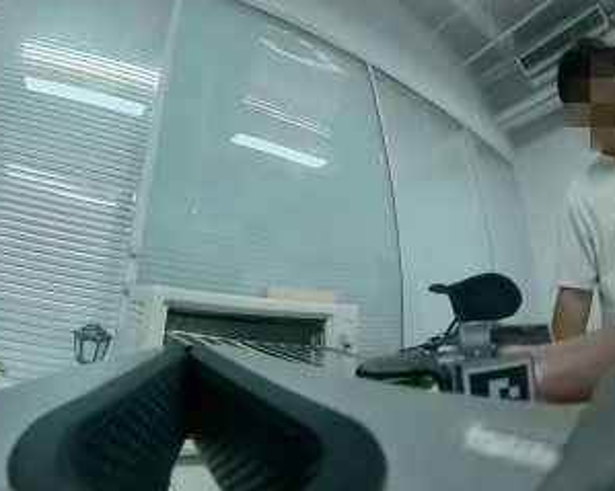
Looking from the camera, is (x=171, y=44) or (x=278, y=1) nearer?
(x=171, y=44)

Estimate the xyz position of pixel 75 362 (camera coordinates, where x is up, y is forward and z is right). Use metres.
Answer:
(-0.302, 0.573, -0.502)

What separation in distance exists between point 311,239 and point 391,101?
1.051 meters

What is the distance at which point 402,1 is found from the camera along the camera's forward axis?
211.8 cm

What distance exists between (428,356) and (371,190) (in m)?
1.081

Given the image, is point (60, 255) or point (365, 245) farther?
point (365, 245)

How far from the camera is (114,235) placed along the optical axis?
26.44 inches

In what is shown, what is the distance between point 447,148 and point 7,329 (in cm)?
230.4

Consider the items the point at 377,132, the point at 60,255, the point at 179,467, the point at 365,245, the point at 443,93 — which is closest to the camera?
the point at 179,467

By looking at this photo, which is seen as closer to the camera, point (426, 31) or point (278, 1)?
point (278, 1)

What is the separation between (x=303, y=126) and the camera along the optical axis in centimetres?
116.6

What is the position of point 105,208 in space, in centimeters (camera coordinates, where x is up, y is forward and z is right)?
(8.2, 66.4, -49.8)

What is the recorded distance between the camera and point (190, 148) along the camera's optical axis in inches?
33.25

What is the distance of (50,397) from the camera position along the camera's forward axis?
57mm

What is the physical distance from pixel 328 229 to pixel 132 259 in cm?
68.1

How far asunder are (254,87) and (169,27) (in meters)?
0.386

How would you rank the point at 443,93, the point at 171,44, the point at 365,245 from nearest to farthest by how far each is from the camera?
the point at 171,44
the point at 365,245
the point at 443,93

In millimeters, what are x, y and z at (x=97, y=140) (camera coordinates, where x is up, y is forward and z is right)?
(278, 666, -547)

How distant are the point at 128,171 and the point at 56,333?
1.524 ft

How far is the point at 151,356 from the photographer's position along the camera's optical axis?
0.307 feet

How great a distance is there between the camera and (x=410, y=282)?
4.652 feet

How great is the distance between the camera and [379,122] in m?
1.513

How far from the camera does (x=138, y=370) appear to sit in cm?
8.3
